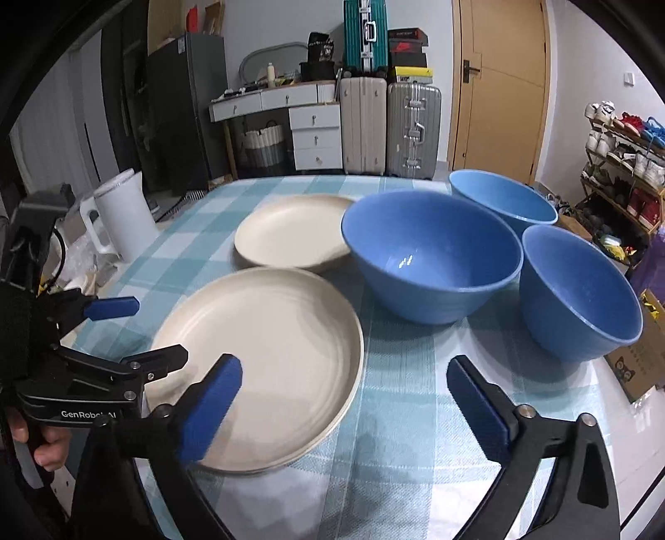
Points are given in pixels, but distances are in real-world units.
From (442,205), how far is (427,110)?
5.646ft

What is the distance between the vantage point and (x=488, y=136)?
192.1cm

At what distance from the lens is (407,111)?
1.492 metres

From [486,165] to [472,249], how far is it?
2.584m

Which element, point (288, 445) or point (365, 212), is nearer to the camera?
point (288, 445)

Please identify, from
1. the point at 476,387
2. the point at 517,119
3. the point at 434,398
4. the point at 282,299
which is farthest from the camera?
the point at 517,119

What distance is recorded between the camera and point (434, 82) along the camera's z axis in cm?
166.9

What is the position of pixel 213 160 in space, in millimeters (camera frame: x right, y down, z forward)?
(-1234, -1186, 1943)

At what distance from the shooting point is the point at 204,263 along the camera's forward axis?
12.94 inches

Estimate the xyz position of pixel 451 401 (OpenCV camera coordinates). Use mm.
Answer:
(97, 106, 200)

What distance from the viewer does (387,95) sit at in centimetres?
147.9

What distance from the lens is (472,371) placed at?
0.094 metres

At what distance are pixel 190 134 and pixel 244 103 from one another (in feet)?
2.053

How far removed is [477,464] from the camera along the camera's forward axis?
6.02 inches

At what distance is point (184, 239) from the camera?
384 millimetres

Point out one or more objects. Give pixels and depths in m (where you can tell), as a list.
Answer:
- large cream plate (266,353): 0.219 m
- smaller-looking cream plate (291,233): 0.385 m
- white kettle (125,216)
- cardboard box (640,366)

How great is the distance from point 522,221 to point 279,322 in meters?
0.310

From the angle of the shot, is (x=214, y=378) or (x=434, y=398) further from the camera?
(x=434, y=398)
